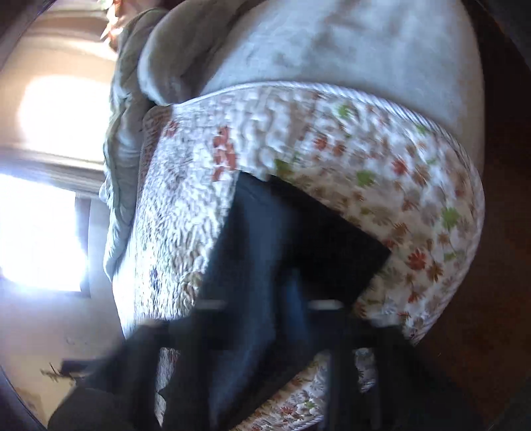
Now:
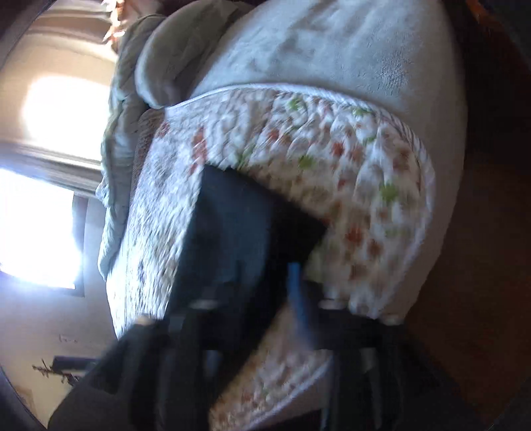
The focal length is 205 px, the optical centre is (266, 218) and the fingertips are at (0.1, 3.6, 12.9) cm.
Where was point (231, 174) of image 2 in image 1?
[274, 184]
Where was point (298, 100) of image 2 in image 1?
[347, 106]
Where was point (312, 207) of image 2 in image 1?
[374, 227]
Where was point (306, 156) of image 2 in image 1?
[365, 171]
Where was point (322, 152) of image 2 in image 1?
[383, 168]
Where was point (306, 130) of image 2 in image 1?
[362, 141]
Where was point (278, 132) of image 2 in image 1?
[326, 140]
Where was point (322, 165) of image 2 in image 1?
[384, 184]
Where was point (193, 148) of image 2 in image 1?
[216, 150]
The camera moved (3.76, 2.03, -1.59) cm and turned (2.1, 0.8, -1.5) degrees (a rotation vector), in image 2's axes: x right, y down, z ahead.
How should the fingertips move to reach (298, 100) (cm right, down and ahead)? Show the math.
Same point in image 1: (347, 106)
Lens distortion: too large to triangulate
Estimated depth ≈ 15.6 cm
Right of the camera ≈ 2.8 cm
Down from the camera ≈ -10.3 cm
Offset = (right, down, depth) - fingertips = (2.8, -10.3, 15.6) - (0.1, 3.6, 12.9) = (2.7, -13.9, 2.7) cm
Between the fingers? no
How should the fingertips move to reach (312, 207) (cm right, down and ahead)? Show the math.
Same point in image 1: (374, 227)
Lens distortion: too large to triangulate
Estimated depth ≈ 13.6 cm
Right of the camera = (x - centre x) · depth / focal length = (312 - 266) · 13.6 / 205 = 3.1 cm
Down from the camera = (y - centre y) · depth / focal length = (207 - 218) · 13.6 / 205 = -0.7 cm
Offset = (right, down, depth) - fingertips = (3.1, -0.7, 13.6) - (0.1, 3.6, 12.9) = (3.0, -4.3, 0.7) cm
Between the fingers? no
